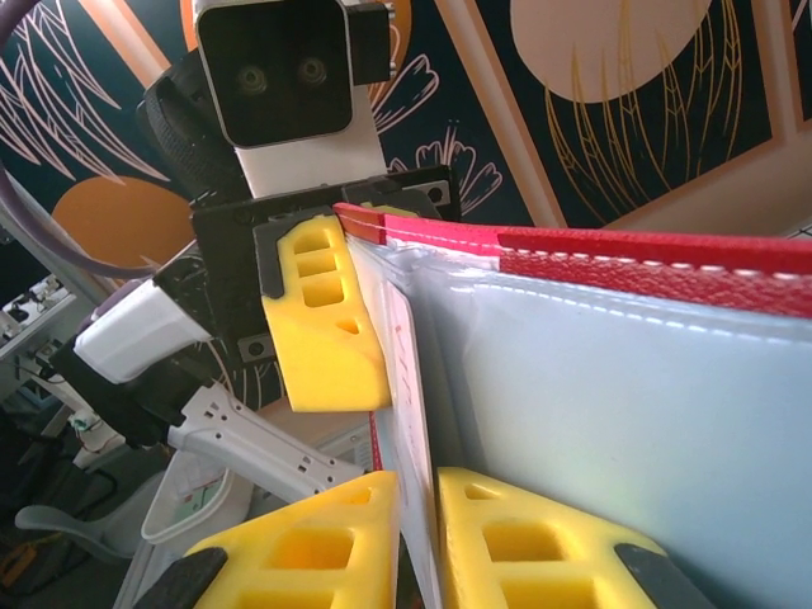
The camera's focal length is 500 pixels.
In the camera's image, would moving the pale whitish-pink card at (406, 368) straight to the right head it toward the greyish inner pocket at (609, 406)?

yes

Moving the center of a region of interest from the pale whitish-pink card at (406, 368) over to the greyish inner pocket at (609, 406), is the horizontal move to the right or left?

right

